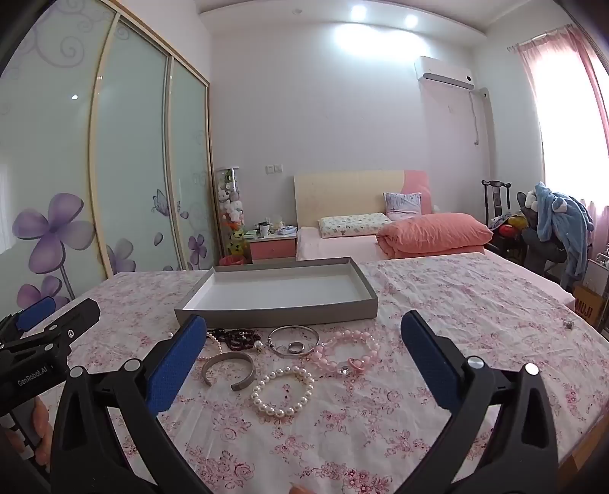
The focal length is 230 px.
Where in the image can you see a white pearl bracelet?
(282, 391)

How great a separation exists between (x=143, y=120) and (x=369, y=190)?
7.056 feet

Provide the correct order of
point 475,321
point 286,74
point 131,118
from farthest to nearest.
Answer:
point 286,74
point 131,118
point 475,321

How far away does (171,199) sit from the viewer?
1.561 meters

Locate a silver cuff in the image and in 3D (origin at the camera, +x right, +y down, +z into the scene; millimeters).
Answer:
(228, 371), at (-92, 153, 249)

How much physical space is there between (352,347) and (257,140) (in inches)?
95.44

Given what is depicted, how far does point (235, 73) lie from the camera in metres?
2.053

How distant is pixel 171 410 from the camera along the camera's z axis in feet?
0.582

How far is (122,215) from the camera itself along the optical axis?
3.413 feet

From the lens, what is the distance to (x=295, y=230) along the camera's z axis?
7.562 ft

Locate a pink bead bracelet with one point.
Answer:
(350,352)

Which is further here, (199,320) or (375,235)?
(375,235)

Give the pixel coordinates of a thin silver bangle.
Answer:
(293, 342)

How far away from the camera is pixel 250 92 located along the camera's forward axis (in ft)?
6.979

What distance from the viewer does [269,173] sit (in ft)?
7.773

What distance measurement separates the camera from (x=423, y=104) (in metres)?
2.126

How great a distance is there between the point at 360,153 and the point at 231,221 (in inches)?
59.66

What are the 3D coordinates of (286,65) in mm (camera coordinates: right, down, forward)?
(-198, -2027, 2037)

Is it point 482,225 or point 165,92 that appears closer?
point 482,225

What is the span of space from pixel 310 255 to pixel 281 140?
1370 millimetres

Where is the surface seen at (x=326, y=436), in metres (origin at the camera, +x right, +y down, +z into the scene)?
(0.020, 0.169, 0.159)
